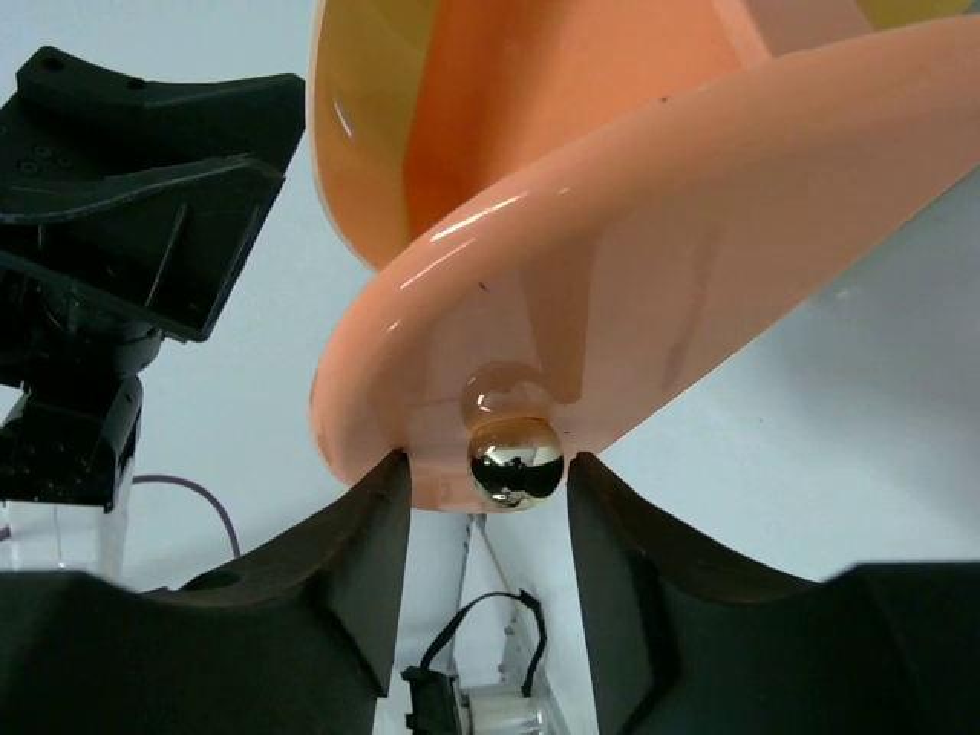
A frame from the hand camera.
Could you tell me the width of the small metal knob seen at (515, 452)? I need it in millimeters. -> 21
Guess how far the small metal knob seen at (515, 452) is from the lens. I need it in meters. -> 0.132
